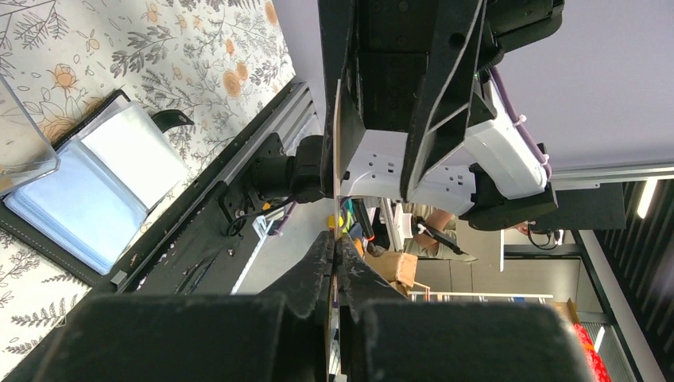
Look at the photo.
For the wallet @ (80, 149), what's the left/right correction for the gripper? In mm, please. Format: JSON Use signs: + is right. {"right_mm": -216}
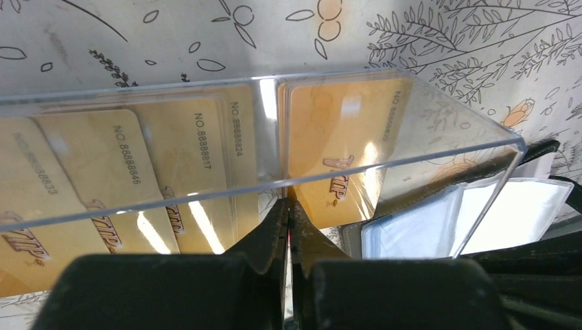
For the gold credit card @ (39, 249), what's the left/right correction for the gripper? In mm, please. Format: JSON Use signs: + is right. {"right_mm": -100}
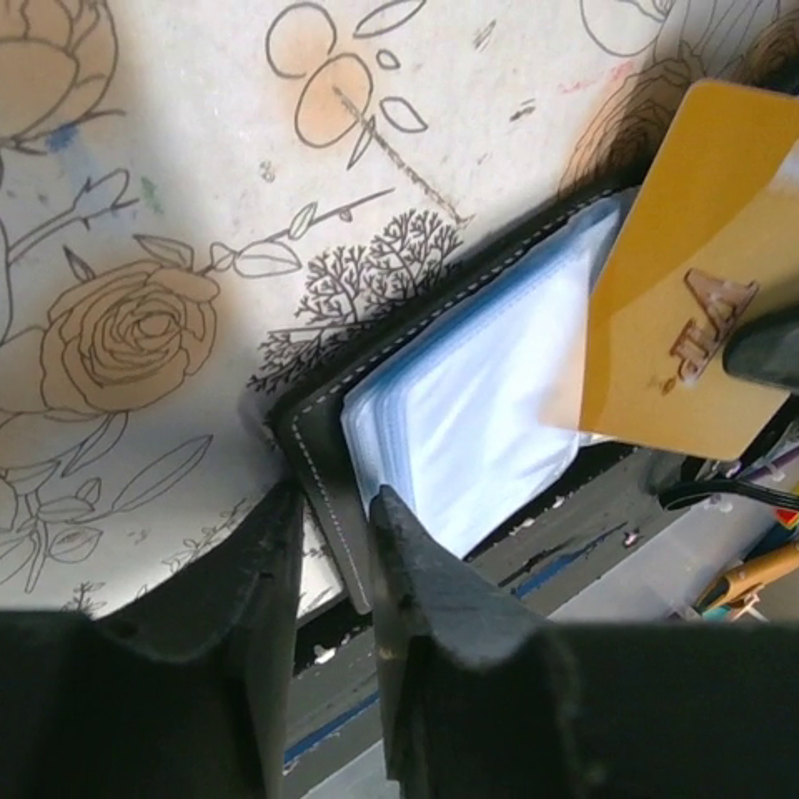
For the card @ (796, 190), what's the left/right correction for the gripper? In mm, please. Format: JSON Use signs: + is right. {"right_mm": 87}
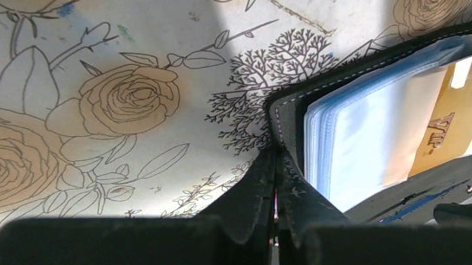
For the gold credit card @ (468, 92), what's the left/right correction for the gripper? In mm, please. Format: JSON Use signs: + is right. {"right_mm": 85}
